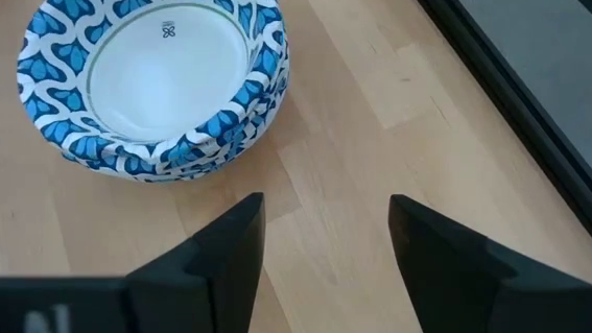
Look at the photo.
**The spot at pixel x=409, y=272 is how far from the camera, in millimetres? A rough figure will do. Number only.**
93

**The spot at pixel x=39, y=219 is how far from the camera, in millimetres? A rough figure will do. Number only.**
272

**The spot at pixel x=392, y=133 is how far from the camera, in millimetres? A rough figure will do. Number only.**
292

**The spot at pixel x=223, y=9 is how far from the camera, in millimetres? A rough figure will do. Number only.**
259

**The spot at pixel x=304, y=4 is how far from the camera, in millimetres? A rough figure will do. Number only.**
330

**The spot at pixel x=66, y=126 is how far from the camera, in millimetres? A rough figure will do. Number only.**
203

